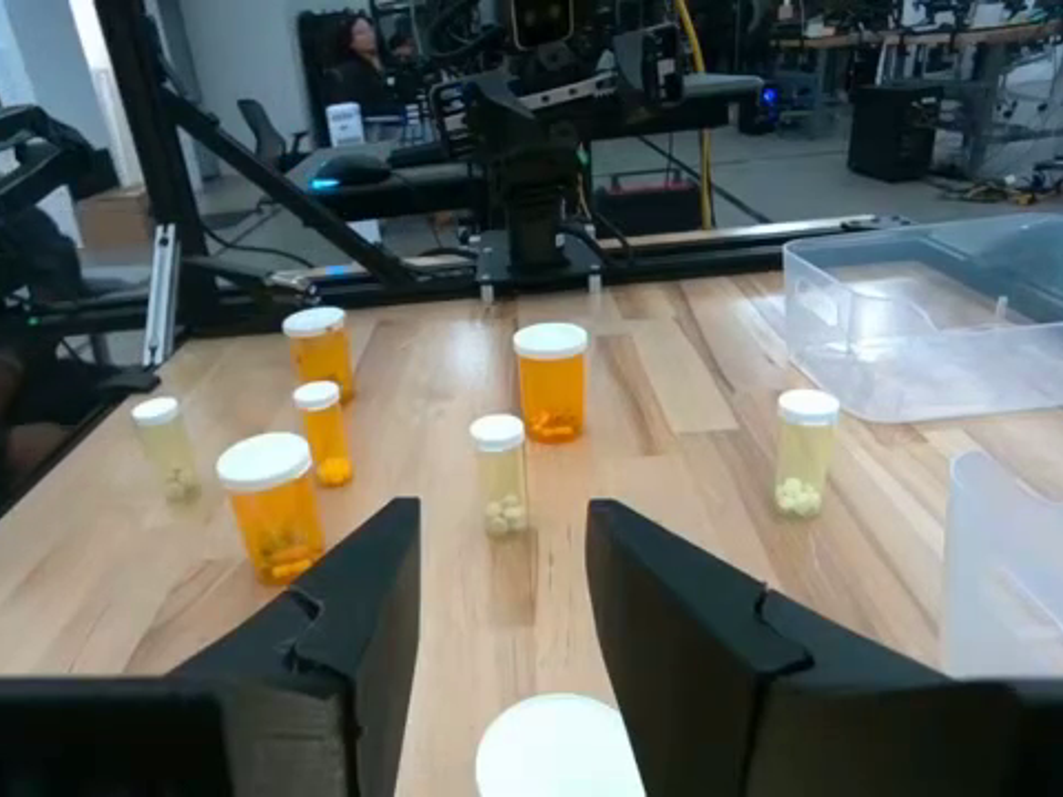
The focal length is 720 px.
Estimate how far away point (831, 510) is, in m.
0.365
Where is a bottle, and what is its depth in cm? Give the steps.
Pixel: (497, 432)
Edge pixels: (496, 414), (503, 534)
Span in pixels = sqrt((503 - 496)^2 + (534 - 414)^2) = 120 px
Actual span ≈ 6.4 cm
Distance from the camera = focal length * actual span / span in pixels = 720 * 6.4 / 120 = 38.4 cm
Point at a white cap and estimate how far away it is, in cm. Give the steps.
Pixel: (264, 461)
Edge pixels: (217, 475), (309, 449)
Span in pixels = sqrt((309 - 217)^2 + (475 - 449)^2) = 96 px
Actual span ≈ 4.4 cm
Distance from the camera = focal length * actual span / span in pixels = 720 * 4.4 / 96 = 33.0 cm
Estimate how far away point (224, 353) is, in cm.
69.1
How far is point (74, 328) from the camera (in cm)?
80.5
